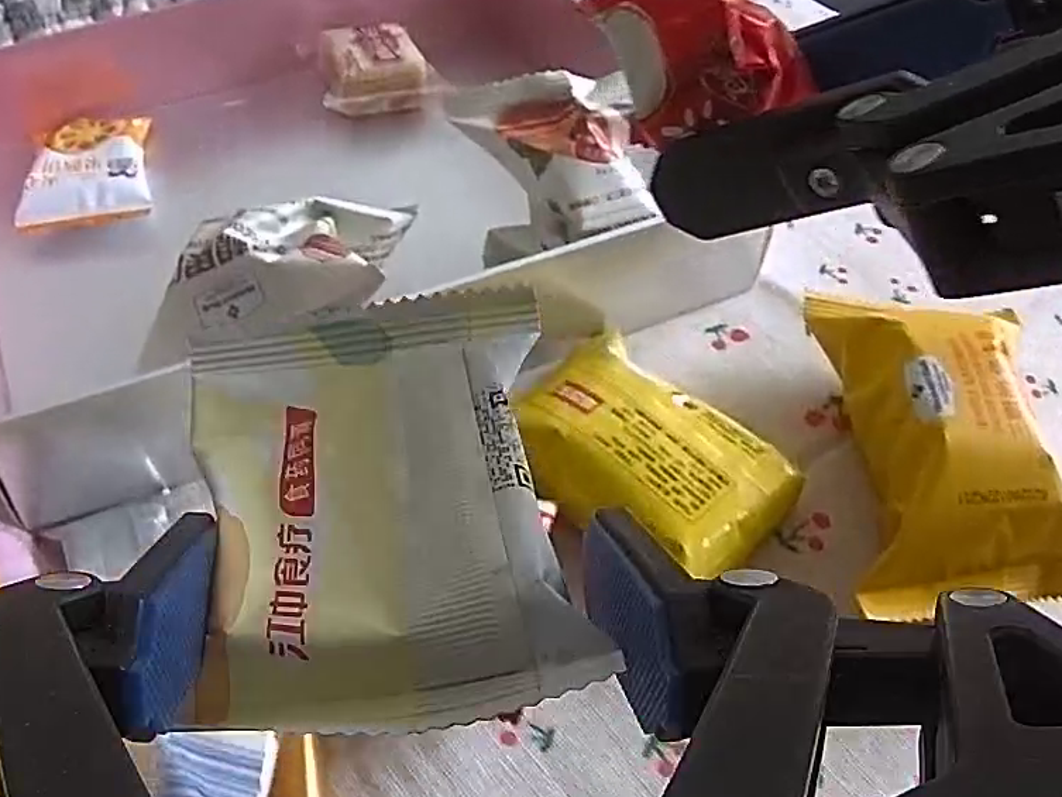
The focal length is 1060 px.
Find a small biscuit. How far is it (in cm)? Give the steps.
Pixel: (367, 65)
Edges: (324, 76), (429, 64)
Size in pixels = sqrt((429 - 324)^2 + (76 - 64)^2) = 106 px
Real size ≈ 4.2 cm
Distance = focal length * real size / size in pixels = 1060 * 4.2 / 106 = 42.0 cm
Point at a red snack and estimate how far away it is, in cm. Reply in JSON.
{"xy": [693, 58], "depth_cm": 17.8}
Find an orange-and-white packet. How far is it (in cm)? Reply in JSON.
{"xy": [85, 184], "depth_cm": 37.0}
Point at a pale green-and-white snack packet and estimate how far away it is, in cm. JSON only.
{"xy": [374, 502], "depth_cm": 14.0}
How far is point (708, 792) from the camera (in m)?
0.066
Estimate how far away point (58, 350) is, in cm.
32.9
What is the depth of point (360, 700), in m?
0.124
